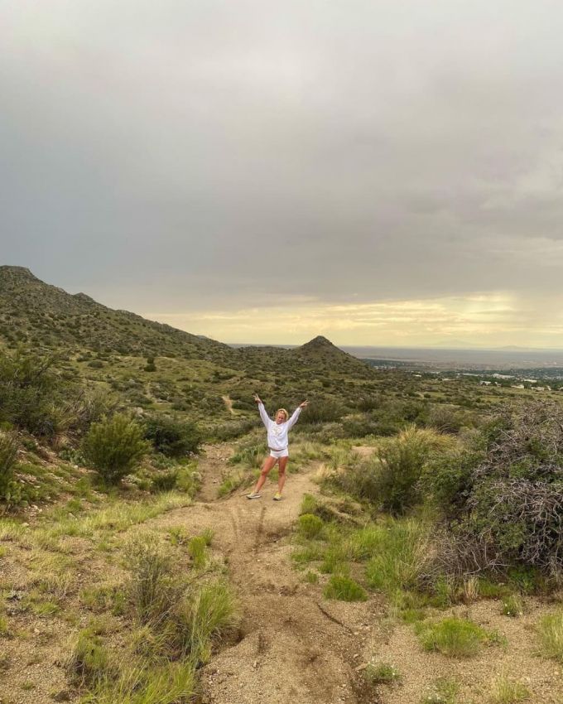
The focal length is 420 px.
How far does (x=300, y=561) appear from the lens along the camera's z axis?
6.67 metres

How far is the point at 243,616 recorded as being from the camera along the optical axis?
5.07 m

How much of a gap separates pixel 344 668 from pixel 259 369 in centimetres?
4733

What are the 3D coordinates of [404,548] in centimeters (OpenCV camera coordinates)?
(193, 309, 662)

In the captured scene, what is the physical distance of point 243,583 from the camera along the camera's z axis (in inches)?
235

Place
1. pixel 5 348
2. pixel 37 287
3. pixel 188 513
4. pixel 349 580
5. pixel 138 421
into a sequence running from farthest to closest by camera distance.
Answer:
pixel 37 287
pixel 5 348
pixel 138 421
pixel 188 513
pixel 349 580

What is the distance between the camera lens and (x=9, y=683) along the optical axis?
3.44 metres

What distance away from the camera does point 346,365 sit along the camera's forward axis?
70.8 m

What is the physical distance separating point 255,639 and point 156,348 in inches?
2012

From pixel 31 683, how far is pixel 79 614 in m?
1.11

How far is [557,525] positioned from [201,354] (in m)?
53.5

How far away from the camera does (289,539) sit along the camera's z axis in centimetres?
761

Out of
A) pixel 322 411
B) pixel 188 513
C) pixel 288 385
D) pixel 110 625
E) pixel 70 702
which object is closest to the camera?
pixel 70 702

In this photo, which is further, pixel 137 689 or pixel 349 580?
pixel 349 580

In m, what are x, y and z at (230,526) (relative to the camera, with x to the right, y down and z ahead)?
(-0.97, 3.32, 8.02)

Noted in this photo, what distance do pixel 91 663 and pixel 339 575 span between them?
338cm

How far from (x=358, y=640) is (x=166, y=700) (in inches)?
87.2

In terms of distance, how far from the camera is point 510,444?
6594mm

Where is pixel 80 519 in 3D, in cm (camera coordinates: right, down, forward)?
(-359, 300, 754)

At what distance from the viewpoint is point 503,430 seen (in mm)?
7047

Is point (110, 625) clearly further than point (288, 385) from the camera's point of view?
No

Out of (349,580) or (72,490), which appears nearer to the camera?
(349,580)

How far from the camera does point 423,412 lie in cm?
2322
